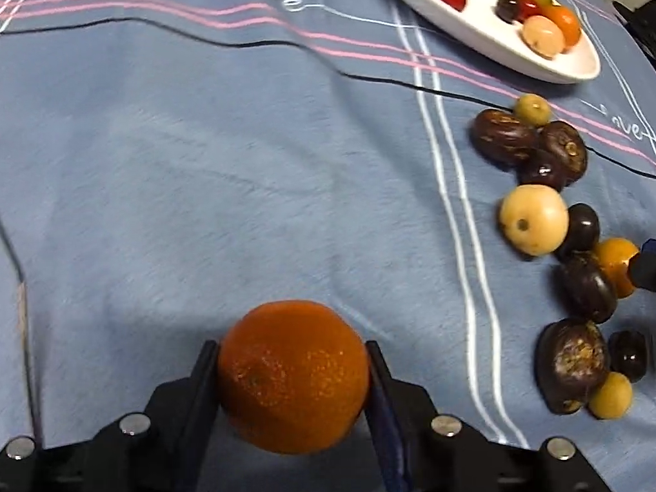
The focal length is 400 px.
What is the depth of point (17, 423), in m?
0.12
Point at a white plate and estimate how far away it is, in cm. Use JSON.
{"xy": [477, 27], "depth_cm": 22.0}
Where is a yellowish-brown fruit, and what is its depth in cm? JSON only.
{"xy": [534, 213], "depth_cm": 17.3}
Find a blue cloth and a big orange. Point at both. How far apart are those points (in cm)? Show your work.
Blue cloth: pixel (172, 184), depth ≈ 16.7 cm
Big orange: pixel (290, 362), depth ≈ 9.3 cm
Difference across the image ≈ 7.6 cm
Depth difference = 16.7 - 9.3 = 7.4 cm
Distance = sqrt(difference across the image^2 + depth difference^2) = sqrt(7.6^2 + 7.4^2) = 10.6 cm
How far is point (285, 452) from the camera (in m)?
0.10
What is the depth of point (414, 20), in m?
0.26
